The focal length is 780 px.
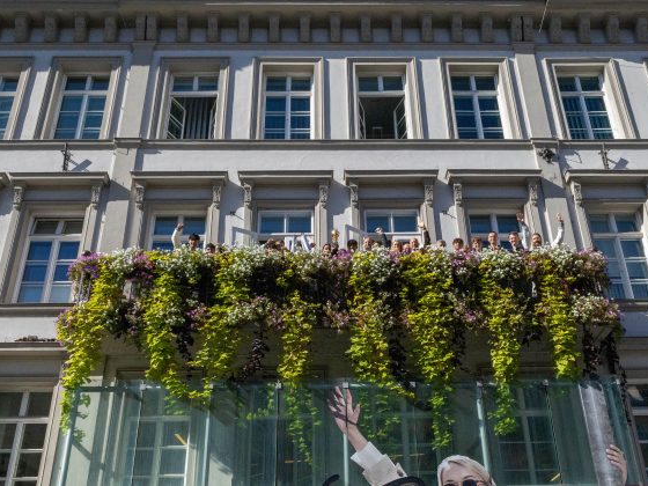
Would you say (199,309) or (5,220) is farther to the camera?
(5,220)

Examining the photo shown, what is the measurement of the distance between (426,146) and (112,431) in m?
8.41

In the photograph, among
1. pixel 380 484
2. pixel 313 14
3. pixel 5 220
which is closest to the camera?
pixel 380 484

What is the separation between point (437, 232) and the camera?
14.8 m

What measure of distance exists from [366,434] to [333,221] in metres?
4.88

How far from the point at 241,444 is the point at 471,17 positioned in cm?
1131

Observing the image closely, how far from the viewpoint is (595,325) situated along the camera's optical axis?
1220 cm

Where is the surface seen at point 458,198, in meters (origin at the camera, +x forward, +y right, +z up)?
(15.14, 2.63, 0.87)

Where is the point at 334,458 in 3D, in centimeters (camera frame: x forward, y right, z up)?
(1116, 16, -310)

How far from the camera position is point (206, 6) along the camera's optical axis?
1752cm

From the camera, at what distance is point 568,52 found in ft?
57.7

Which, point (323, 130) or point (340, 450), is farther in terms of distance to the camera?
point (323, 130)

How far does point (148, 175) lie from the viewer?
15.3 meters

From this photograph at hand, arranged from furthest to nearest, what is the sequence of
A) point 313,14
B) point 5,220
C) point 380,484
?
point 313,14 > point 5,220 > point 380,484

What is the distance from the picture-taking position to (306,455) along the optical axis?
11.1 m

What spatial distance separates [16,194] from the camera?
15.1 meters

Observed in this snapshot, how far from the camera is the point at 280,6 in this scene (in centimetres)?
1753

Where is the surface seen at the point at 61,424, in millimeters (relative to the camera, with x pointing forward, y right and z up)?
(11701, -3945, -2726)

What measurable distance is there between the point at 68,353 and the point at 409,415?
5704mm

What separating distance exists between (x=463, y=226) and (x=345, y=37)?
571cm

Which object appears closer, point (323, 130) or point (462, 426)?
point (462, 426)

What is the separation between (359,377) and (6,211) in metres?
7.96

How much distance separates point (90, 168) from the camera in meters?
15.7
